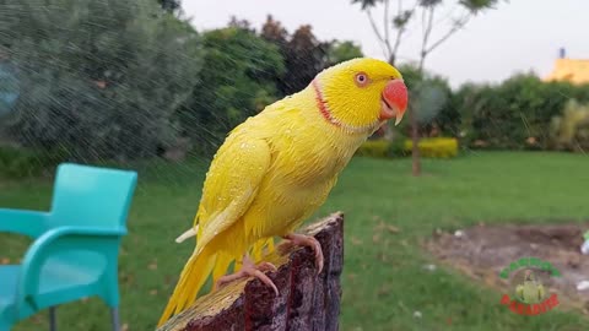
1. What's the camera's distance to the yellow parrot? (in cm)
71.4cm
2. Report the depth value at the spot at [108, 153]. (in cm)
71.3cm
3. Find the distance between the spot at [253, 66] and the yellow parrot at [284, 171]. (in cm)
7.5cm
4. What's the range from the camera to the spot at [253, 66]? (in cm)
68.7cm
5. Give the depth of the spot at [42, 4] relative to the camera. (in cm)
61.6cm
